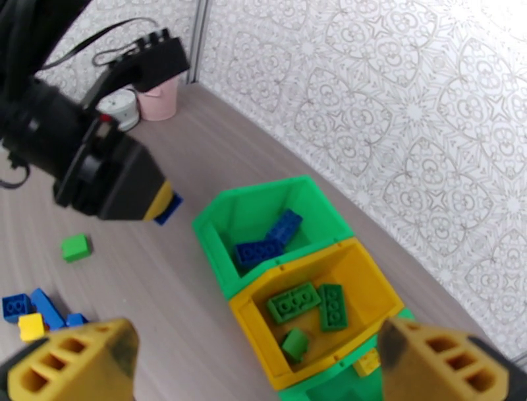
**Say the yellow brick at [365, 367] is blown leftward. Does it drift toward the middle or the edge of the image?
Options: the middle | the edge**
the middle

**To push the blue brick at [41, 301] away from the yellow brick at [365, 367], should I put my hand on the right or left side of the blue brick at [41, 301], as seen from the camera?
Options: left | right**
right

